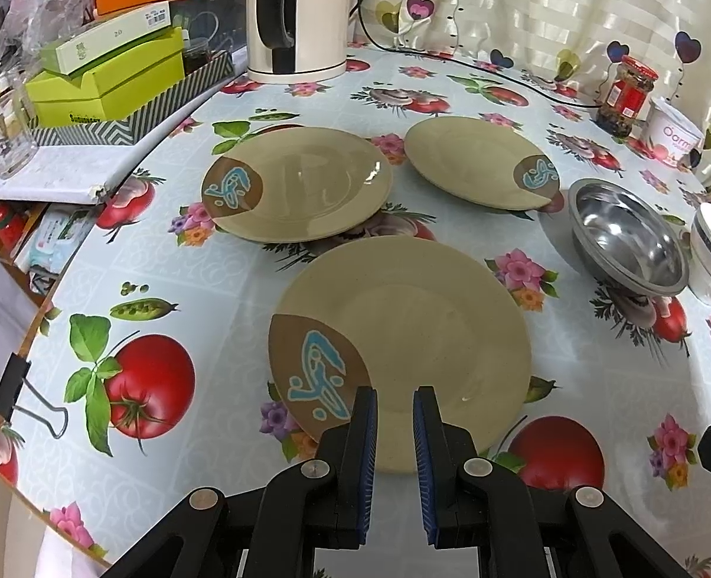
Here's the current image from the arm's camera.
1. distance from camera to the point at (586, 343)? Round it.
0.21m
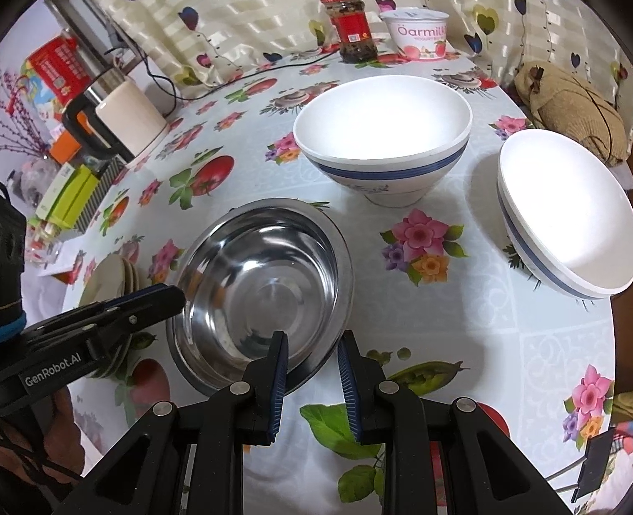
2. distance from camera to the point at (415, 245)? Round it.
0.16m
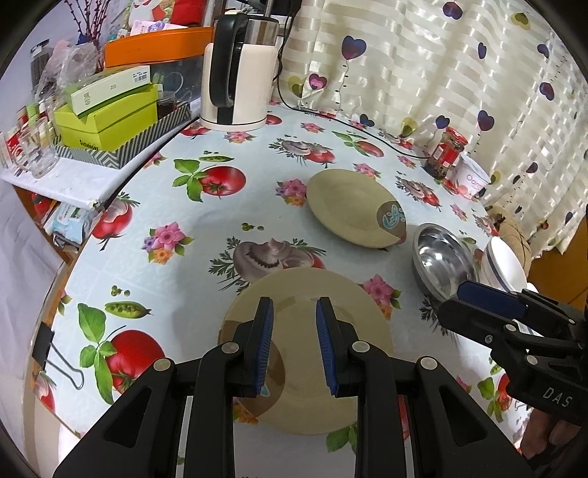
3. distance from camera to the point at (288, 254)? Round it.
0.25m
